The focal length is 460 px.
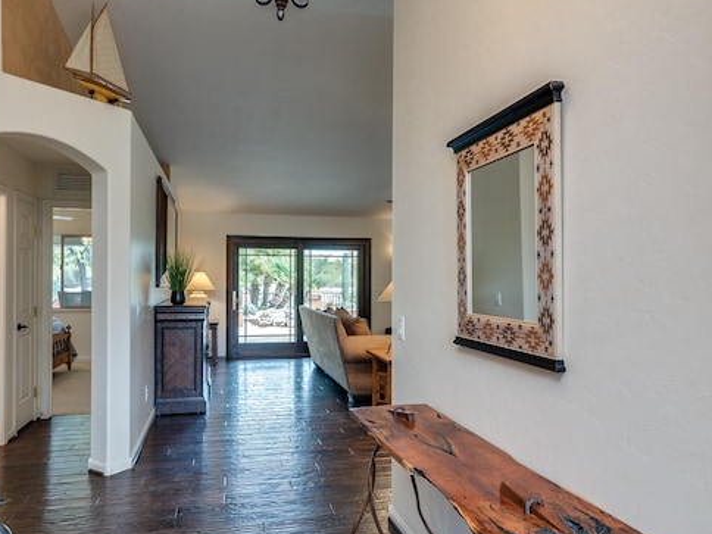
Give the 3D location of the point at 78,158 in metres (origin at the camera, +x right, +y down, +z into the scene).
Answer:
(-1.87, -0.73, 3.04)

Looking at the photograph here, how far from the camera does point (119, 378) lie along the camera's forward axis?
315 centimetres

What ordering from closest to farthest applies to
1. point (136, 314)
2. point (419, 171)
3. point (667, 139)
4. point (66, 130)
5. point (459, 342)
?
point (667, 139) → point (459, 342) → point (419, 171) → point (66, 130) → point (136, 314)

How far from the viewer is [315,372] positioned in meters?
6.64

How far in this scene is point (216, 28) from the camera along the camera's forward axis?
3909 mm

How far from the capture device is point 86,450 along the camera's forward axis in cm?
349

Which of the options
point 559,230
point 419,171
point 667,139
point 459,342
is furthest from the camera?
point 419,171

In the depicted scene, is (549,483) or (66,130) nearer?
(549,483)

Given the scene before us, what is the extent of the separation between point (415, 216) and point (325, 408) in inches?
122

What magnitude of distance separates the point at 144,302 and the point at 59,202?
1421mm

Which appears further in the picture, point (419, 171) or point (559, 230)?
point (419, 171)

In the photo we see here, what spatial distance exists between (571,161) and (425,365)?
1211mm

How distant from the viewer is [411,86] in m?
2.40

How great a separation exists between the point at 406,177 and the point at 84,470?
295 centimetres

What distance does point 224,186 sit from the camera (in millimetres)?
6767

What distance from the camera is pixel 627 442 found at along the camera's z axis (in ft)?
3.64

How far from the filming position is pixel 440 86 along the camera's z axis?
6.83ft

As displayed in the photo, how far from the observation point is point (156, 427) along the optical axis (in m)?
4.09

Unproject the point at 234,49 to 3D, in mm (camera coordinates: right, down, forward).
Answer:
(-1098, -1956, 4148)

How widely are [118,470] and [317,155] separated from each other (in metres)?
4.21

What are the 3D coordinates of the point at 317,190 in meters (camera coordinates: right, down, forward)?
(-0.61, -1.17, 7.11)

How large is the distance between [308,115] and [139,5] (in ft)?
6.34

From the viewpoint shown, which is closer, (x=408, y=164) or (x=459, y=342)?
(x=459, y=342)
